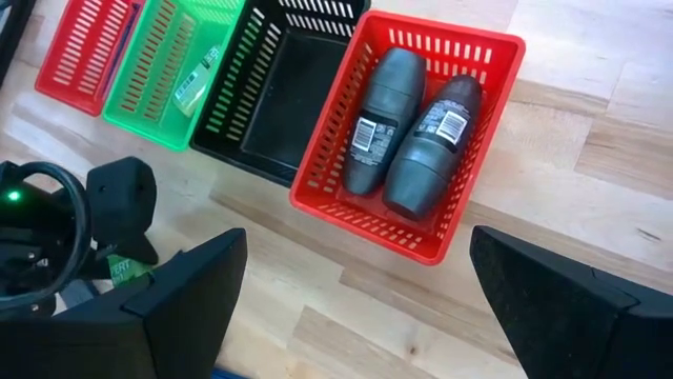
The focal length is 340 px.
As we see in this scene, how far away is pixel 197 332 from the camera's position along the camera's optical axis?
76 millimetres

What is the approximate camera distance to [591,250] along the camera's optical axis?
0.768ft

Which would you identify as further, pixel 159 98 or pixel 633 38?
pixel 159 98

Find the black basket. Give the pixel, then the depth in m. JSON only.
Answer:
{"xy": [280, 95], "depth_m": 0.329}

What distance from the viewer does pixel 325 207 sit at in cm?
25.9

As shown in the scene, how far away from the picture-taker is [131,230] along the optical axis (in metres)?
0.26

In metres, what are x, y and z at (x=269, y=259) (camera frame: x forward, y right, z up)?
(0.312, -0.059, -0.065)

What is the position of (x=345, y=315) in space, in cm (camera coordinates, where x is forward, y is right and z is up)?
(28.3, 0.9, -10.5)

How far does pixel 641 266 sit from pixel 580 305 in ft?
0.73

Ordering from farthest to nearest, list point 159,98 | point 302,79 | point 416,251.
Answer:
point 159,98
point 302,79
point 416,251

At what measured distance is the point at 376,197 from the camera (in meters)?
0.28

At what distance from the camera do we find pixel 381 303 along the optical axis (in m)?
0.28

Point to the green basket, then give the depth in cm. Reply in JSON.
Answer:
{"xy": [158, 73], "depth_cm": 35.6}

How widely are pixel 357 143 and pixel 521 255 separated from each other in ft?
0.63

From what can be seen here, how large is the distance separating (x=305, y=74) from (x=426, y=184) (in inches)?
6.50

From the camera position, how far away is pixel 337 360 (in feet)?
0.92

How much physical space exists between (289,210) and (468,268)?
0.516 ft

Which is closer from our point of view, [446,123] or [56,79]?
[446,123]

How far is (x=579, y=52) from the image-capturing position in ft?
0.83
